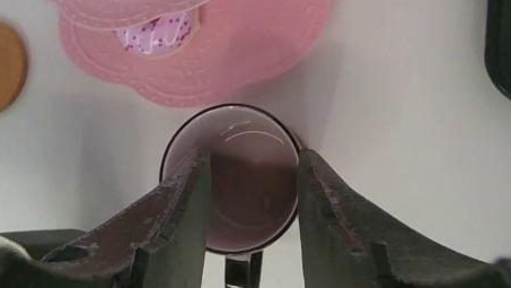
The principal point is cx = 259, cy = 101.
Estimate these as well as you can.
Please determine the vector pointing from the gripper's fingertips to the pink doughnut, with components in metres along the camera axes (x right, y down, z forward).
(-0.076, -0.065, 0.222)

